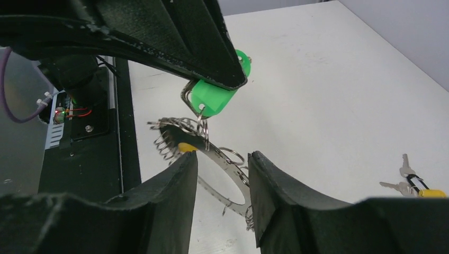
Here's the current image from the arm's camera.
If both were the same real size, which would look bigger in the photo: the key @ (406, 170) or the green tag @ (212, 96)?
the green tag

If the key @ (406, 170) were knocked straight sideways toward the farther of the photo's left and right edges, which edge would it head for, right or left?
left

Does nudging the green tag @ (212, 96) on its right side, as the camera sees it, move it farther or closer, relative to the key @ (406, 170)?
farther

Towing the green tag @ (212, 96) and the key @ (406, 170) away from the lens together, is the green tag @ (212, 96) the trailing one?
yes

